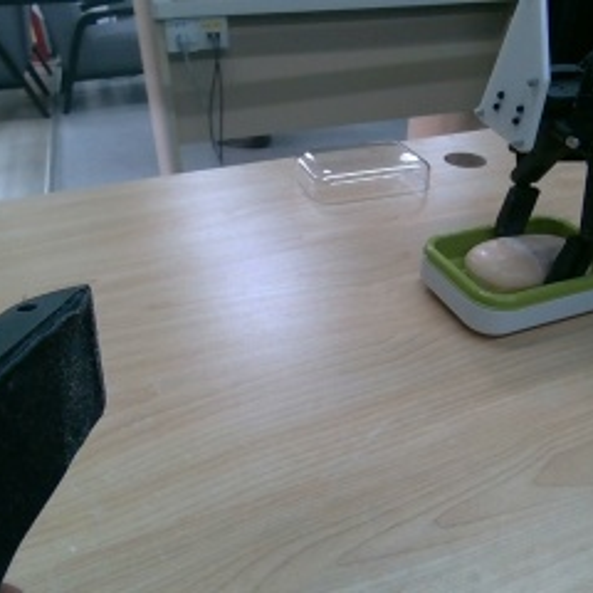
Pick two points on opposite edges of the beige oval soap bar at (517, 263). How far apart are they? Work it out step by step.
True size ≈ 5.9 cm
Edge pixels: (465, 263), (552, 263)
Apparent size = 552 - 465 = 87 px
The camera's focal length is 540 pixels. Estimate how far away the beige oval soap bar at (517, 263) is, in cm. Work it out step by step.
Depth = focal length × true size / apparent size = 540 × 5.9 / 87 = 36.6 cm
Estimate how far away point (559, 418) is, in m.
0.306
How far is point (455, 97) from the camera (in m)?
1.758
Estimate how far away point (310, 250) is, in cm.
46.2
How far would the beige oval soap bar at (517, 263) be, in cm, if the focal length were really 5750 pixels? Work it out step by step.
Depth = focal length × true size / apparent size = 5750 × 5.9 / 87 = 389.9 cm
